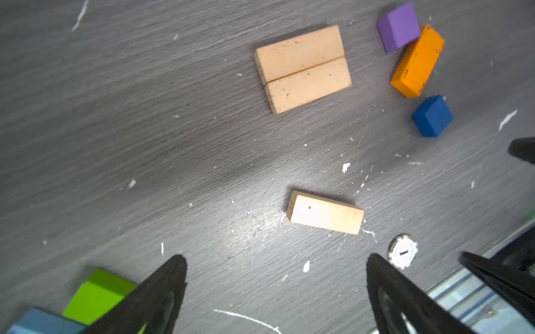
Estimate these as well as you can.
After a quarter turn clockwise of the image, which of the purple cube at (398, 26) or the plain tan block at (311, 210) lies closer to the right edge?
the purple cube
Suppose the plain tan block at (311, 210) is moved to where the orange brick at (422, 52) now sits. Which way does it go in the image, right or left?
right
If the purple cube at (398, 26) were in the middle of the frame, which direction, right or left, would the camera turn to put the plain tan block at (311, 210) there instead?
left
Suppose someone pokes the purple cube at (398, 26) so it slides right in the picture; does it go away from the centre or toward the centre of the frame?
away from the centre
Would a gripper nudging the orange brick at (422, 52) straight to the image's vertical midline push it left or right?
left
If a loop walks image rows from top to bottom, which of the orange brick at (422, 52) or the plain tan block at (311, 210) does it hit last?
the plain tan block
